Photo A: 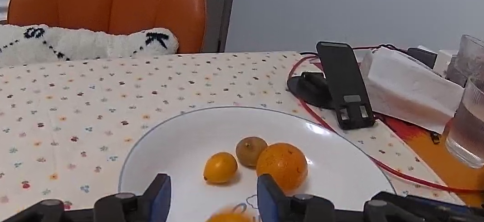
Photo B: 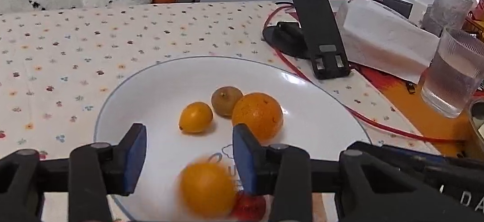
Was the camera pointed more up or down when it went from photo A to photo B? Down
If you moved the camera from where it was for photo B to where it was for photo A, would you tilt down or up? Up
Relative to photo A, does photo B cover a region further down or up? Down
